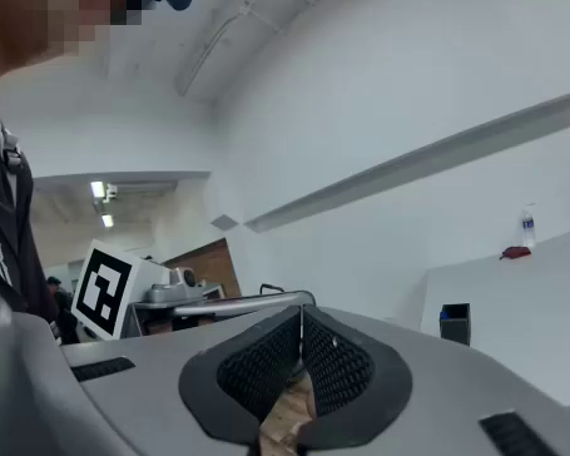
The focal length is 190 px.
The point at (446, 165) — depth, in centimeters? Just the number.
73.1
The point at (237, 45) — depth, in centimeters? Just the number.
114.5
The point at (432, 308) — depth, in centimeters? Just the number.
59.2
